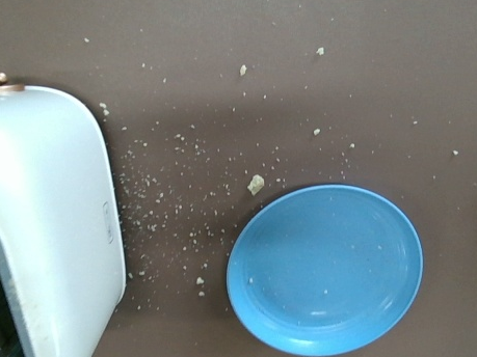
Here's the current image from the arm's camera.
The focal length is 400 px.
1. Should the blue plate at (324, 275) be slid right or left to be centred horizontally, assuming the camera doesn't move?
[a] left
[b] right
a
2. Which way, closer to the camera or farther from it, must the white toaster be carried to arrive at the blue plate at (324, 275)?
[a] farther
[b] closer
a
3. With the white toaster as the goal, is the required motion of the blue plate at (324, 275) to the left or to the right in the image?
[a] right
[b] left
b
